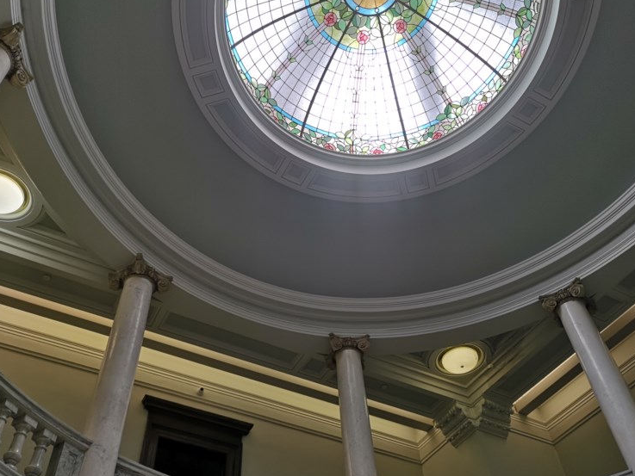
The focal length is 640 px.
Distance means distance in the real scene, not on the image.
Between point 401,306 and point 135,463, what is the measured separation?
534 cm

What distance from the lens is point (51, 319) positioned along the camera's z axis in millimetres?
10311

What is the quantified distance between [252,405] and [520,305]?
504 centimetres

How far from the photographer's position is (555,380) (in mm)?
11750

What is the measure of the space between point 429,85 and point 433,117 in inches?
23.3

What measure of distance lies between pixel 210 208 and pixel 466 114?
4.44 meters

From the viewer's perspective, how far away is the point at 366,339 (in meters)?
10.1

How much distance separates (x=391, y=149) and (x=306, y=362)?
3964 mm

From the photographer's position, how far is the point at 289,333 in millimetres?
10299

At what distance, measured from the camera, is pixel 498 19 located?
33.8 feet

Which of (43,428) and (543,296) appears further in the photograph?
(543,296)

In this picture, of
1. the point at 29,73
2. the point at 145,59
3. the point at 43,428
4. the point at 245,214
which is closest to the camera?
the point at 43,428

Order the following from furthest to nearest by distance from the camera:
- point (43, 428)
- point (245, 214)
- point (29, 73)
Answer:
point (245, 214)
point (29, 73)
point (43, 428)

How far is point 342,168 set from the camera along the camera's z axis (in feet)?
34.2

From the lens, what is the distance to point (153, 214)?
957 centimetres

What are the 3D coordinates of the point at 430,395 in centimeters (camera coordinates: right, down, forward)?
(210, 293, 1178)

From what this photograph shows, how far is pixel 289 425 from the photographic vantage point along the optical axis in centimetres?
1164

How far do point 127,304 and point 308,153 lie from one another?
3.75 metres

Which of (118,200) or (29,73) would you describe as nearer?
(29,73)

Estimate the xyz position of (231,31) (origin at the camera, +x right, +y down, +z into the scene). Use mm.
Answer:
(-1324, -3173, 9893)

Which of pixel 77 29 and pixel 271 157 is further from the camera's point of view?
pixel 271 157

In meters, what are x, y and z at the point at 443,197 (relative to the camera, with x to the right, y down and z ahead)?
(2.05, -0.66, 10.43)

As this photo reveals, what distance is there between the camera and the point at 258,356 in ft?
36.0
